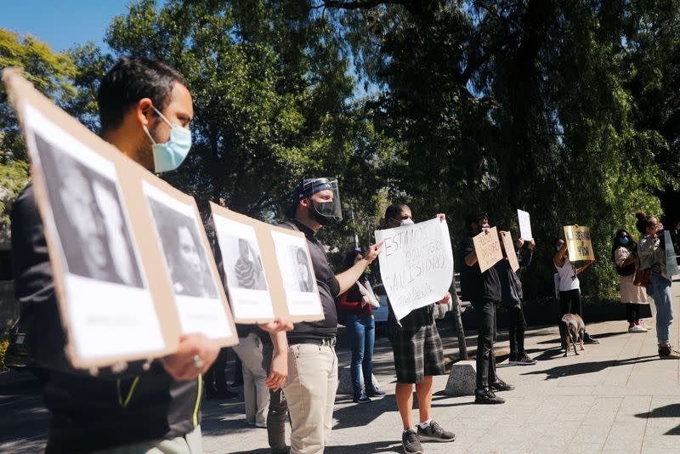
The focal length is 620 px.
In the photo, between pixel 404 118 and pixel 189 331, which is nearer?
pixel 189 331

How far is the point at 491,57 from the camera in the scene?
13.9 meters

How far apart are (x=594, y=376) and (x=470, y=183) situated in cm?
538

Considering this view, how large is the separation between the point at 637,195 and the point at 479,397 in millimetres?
10393

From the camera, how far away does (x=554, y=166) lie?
562 inches

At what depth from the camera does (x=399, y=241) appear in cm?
497

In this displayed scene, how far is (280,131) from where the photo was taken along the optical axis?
22328 millimetres

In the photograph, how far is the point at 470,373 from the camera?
709 cm

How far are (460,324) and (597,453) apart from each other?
12.7 feet

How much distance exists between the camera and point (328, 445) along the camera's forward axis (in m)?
5.54

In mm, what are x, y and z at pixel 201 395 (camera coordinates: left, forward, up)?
(421, 1871, -512)

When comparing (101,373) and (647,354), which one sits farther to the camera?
(647,354)

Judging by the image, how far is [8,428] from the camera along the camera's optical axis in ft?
25.5

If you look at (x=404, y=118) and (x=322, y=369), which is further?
(x=404, y=118)

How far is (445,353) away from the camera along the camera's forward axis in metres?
10.7

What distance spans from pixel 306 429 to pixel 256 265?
1418mm

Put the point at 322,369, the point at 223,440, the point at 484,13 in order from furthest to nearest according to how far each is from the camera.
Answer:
the point at 484,13
the point at 223,440
the point at 322,369

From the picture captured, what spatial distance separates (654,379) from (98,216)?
7223 mm

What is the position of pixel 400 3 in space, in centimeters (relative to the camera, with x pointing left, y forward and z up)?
(-128, 1304, 472)

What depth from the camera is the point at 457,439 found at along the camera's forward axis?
529cm

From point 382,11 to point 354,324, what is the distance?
9.33 m

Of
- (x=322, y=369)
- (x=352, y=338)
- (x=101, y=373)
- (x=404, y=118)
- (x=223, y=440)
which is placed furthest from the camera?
(x=404, y=118)
